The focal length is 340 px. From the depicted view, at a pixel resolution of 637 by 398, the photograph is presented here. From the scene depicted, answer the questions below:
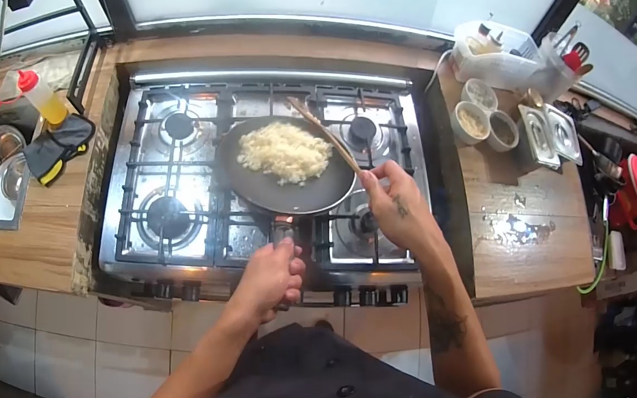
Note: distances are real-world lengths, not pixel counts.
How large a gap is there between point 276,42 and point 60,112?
61.1 centimetres

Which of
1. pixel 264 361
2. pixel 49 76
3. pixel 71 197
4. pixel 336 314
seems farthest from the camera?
pixel 336 314

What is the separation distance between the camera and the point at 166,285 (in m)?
0.728

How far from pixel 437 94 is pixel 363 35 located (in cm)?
26.6

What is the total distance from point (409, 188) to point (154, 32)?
2.553ft

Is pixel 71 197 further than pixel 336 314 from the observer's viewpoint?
No

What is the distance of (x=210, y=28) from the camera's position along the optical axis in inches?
31.29

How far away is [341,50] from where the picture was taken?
2.829 ft

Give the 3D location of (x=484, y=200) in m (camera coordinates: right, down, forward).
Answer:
(0.426, 0.001, 0.790)

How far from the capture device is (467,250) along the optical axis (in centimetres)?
75.8

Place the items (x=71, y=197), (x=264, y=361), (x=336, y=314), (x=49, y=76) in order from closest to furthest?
(x=264, y=361), (x=71, y=197), (x=49, y=76), (x=336, y=314)

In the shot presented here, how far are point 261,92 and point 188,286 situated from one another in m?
0.521

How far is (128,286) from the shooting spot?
800mm

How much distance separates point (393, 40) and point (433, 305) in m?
0.729

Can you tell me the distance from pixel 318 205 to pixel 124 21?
701 millimetres

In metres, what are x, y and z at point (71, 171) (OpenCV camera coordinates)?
(-0.569, -0.071, 0.642)

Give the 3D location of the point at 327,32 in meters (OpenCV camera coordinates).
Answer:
(0.044, -0.444, 0.839)

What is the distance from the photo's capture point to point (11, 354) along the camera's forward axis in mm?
1122

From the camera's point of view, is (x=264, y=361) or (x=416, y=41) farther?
(x=416, y=41)

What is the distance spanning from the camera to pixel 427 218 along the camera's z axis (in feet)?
1.421

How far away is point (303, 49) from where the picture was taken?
0.849 metres

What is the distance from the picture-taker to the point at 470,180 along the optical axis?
804mm
